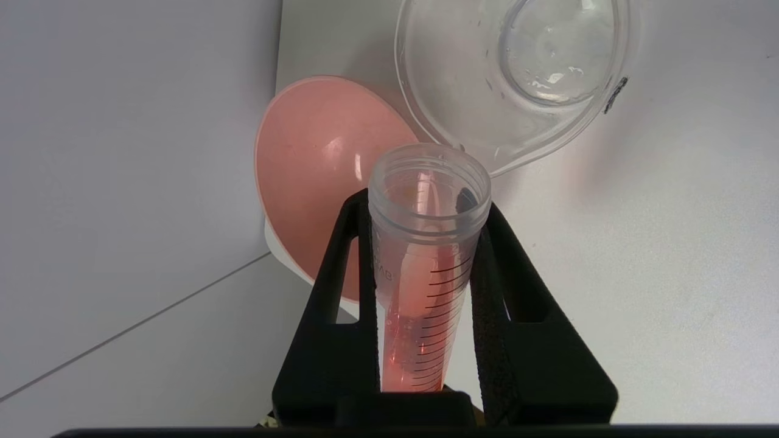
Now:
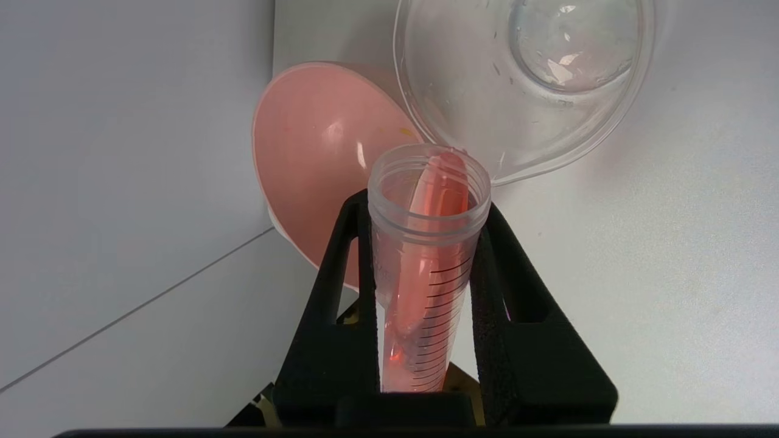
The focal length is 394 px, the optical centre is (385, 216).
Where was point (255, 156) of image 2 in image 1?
[257, 171]
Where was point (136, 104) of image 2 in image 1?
[145, 120]
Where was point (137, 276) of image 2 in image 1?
[132, 294]
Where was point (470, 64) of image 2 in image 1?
[463, 83]
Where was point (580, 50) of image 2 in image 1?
[564, 68]
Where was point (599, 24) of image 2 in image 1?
[580, 42]
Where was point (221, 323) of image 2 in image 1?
[213, 351]
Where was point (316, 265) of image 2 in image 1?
[314, 279]
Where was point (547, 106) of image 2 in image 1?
[536, 119]
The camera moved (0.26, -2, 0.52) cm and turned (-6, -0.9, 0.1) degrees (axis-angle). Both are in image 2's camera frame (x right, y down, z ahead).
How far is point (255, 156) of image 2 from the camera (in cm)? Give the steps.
Same point in image 1: (257, 171)
Lens distortion: small
Without the rotation = (257, 171) rotated by (6, 0.9, -0.1) degrees = (262, 129)
Parallax in y = 129 - 156 = -27 px
Pixels from centre = 129 - 216 = -87 px
Depth = (focal length * move down - pixels from centre * move ahead) / parallax = (394 * (-2) - (-87) * 0.52) / (-27) = (-788 - (-45.24)) / (-27) = -742.76 / (-27) = 27.5 cm
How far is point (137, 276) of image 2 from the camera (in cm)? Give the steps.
Same point in image 1: (132, 294)
Lens distortion: small
Without the rotation = (132, 294) rotated by (6, 0.9, -0.1) degrees = (144, 252)
Parallax in y = 252 - 276 = -24 px
Pixels from centre = 252 - 216 = 36 px
Depth = (focal length * move down - pixels from centre * move ahead) / parallax = (394 * (-2) - 36 * 0.52) / (-24) = (-788 - 18.72) / (-24) = -806.72 / (-24) = 33.6 cm
